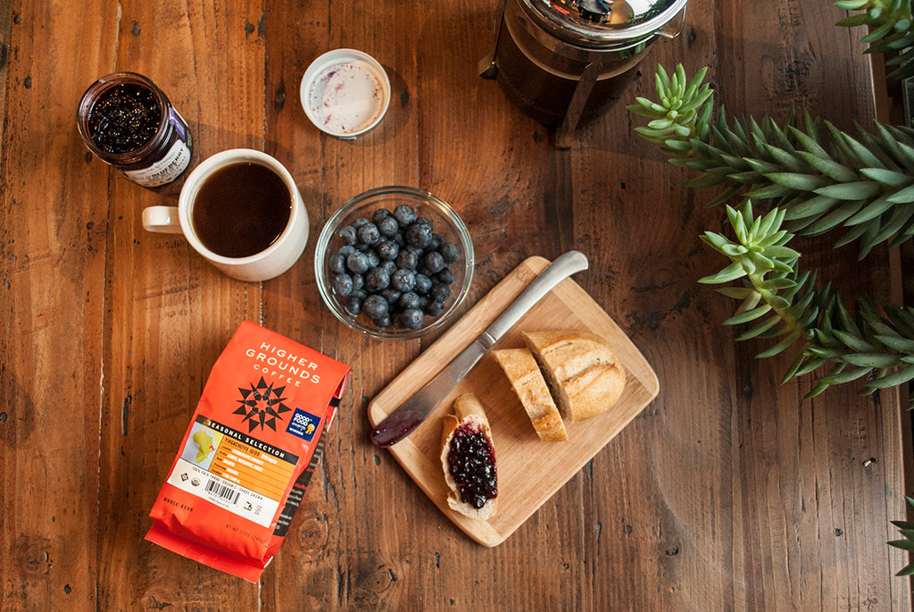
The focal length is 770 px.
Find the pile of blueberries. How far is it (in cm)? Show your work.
Pixel: (393, 268)
Opposite edges: (334, 254), (451, 283)
Span in pixels = √((451 - 334)² + (283 - 254)²) = 121 px
Real span ≈ 9.4 cm
Distance from the camera = focal length · real span / span in pixels = 770 · 9.4 / 121 = 59.8 cm
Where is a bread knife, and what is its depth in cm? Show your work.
Pixel: (471, 353)
Opposite edges: (377, 445), (581, 253)
Span in pixels = √((581 - 377)² + (445 - 253)²) = 280 px
Real span ≈ 22.0 cm
Distance from the camera = focal length · real span / span in pixels = 770 · 22.0 / 280 = 60.5 cm
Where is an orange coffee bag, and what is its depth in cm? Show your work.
Pixel: (249, 453)
Opposite edges: (199, 561), (296, 343)
Span in pixels = √((296 - 199)² + (561 - 343)²) = 239 px
Real span ≈ 17.3 cm
Distance from the camera = focal length · real span / span in pixels = 770 · 17.3 / 239 = 55.7 cm
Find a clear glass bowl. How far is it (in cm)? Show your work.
Pixel: (366, 212)
Opposite edges: (314, 273), (469, 238)
Span in pixels = √((469 - 314)² + (273 - 238)²) = 159 px
Real span ≈ 12.8 cm
Distance from the camera = focal length · real span / span in pixels = 770 · 12.8 / 159 = 62.0 cm
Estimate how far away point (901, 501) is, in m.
0.613
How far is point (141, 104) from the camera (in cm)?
57.5
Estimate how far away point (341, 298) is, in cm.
60.7
